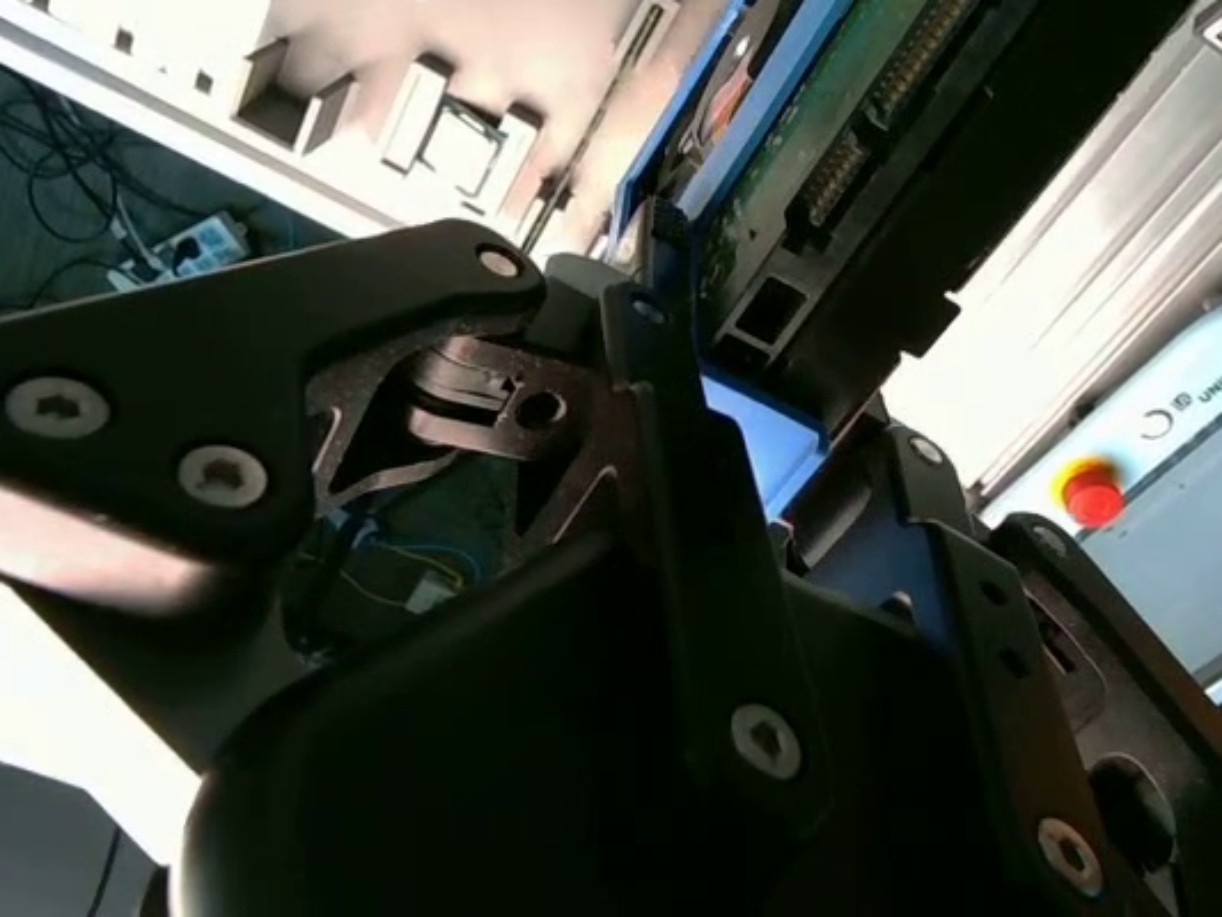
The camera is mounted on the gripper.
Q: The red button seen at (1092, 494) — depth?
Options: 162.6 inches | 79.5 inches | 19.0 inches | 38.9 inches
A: 19.0 inches
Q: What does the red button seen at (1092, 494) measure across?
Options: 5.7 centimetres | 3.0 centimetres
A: 3.0 centimetres
